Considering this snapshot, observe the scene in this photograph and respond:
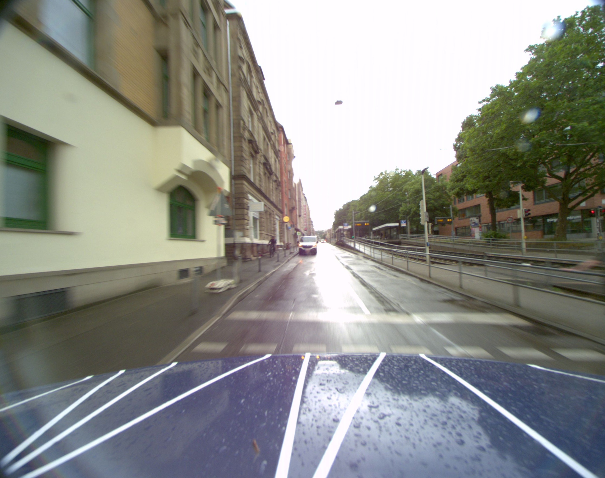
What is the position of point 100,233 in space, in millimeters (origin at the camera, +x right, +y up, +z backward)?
(-4463, 126, -5058)

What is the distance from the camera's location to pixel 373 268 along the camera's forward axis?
12481 millimetres

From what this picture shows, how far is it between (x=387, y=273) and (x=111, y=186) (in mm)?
10985

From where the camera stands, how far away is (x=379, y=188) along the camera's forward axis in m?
57.8

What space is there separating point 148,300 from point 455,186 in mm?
30377

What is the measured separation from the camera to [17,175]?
13.0 feet

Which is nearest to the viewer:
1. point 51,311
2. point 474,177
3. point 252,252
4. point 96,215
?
point 51,311

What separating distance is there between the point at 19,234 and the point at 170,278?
3483mm

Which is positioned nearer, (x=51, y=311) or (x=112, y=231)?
(x=51, y=311)

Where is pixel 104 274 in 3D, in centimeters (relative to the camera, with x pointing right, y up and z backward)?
(-439, -80, -506)

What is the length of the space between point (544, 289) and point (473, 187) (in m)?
16.5

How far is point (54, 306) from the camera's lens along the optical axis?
4090mm

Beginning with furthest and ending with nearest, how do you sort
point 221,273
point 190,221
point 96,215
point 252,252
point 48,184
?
point 252,252
point 221,273
point 190,221
point 96,215
point 48,184

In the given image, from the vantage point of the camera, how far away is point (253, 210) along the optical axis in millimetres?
14760

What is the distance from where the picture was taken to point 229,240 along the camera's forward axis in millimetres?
14336

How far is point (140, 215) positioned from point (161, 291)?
2.25 m

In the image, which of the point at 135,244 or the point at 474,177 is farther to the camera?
the point at 474,177

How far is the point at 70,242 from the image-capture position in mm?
4374

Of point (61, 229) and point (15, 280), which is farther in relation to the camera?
point (61, 229)

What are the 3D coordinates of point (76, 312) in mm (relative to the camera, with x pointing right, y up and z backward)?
(-4341, -1411, -4378)

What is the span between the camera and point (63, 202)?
4406 millimetres

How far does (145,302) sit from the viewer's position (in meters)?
5.62

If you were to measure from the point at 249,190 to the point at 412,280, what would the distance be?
1162 cm
